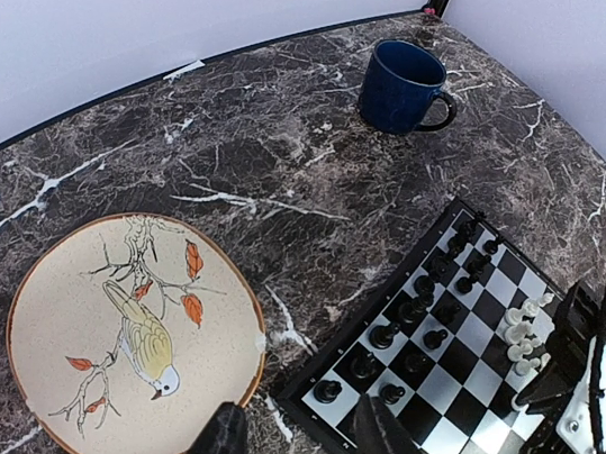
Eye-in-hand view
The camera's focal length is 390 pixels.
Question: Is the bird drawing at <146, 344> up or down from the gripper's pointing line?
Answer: Down

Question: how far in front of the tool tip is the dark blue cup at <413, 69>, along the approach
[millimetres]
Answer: 406mm

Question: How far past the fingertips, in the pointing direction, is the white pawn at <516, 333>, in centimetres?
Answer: 16.5cm

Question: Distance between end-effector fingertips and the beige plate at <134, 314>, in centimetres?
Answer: 22.4cm

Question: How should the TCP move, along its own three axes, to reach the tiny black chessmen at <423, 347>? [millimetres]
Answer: Right by 104mm, down by 133mm, forward by 159mm

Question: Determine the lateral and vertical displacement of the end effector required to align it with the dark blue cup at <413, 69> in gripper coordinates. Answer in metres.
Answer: Right by 0.142m, up by 0.070m

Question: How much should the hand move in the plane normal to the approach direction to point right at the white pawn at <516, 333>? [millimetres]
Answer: Right by 198mm, down by 133mm

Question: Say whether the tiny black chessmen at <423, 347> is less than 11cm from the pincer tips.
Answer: Nope

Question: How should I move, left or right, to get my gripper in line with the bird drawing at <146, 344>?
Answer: Left

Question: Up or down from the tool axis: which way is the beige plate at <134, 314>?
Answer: Down

